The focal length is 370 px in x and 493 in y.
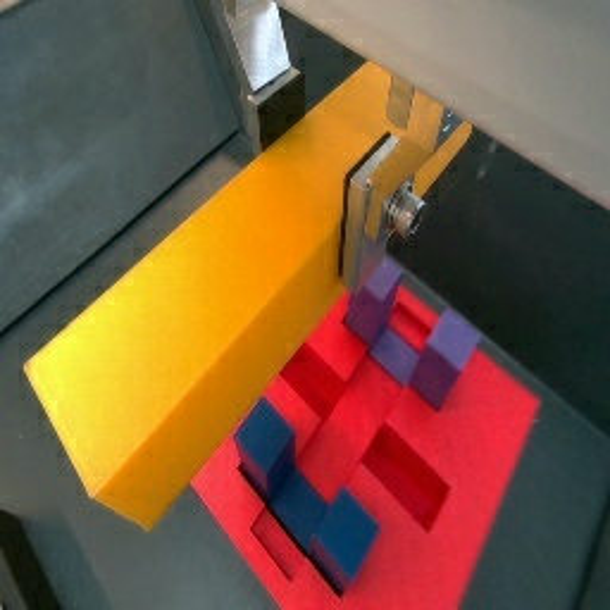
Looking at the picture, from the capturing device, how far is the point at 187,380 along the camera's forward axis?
9.6 cm

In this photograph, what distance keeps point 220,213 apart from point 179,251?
0.02 m

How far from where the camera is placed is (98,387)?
0.313 ft

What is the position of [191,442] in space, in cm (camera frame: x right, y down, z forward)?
(-3.0, 3.0, 10.6)

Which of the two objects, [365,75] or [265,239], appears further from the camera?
[365,75]

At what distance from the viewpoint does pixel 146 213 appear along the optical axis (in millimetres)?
484

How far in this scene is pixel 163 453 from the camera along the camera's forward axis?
0.10 metres

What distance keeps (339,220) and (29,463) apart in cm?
37.6

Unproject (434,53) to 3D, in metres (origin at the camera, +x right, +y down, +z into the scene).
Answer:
(0.023, -0.032, 0.062)

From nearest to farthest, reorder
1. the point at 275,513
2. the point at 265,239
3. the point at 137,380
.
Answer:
the point at 137,380 < the point at 265,239 < the point at 275,513

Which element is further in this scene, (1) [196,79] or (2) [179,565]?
(1) [196,79]

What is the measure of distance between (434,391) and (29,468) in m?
0.37

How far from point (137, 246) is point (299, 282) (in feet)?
1.32

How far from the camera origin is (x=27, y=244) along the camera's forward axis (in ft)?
1.36

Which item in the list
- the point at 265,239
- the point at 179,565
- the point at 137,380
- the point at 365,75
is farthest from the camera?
the point at 179,565

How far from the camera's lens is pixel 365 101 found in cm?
14.6

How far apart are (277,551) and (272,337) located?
20.8 centimetres

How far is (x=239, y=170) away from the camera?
0.52 m

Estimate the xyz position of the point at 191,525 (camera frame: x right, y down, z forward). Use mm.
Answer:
(-94, 146, 327)

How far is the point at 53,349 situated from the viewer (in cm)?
10.0

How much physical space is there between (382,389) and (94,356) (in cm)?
27.2

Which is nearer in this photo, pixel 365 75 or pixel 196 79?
pixel 365 75

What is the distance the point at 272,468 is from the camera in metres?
0.24
